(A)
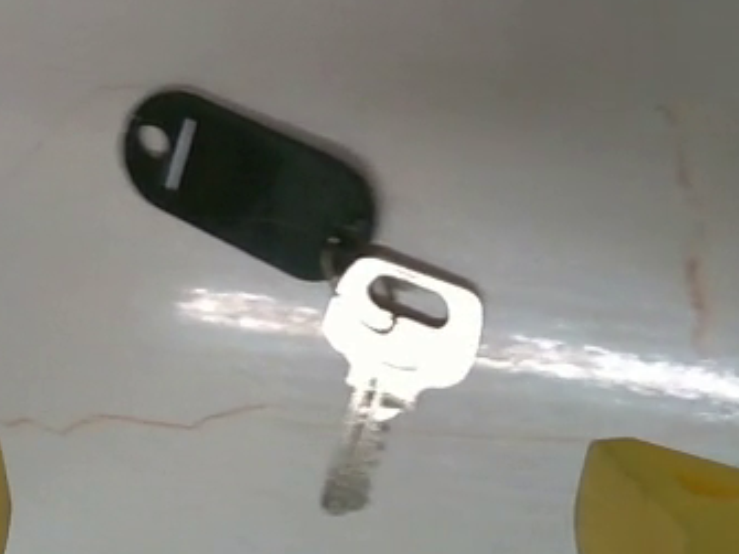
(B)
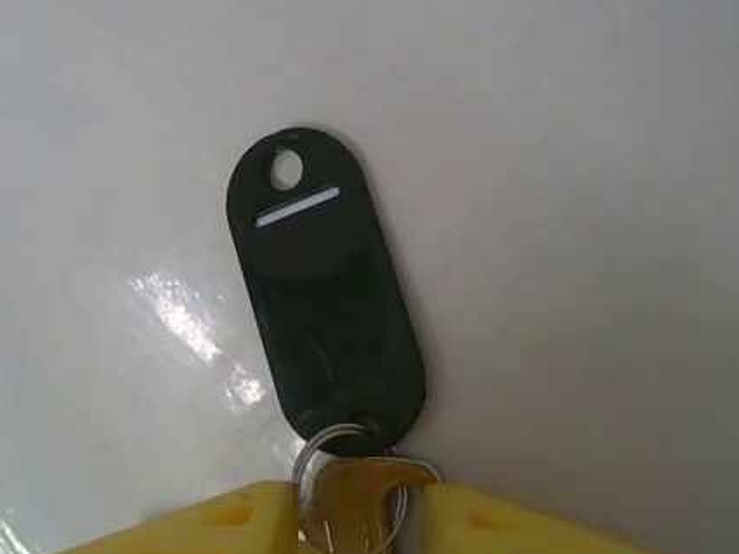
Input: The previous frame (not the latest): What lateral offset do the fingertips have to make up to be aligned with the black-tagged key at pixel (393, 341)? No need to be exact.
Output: Right: 2 centimetres.
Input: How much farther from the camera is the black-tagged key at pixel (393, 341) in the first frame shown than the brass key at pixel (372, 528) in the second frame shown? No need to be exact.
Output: 5 centimetres.
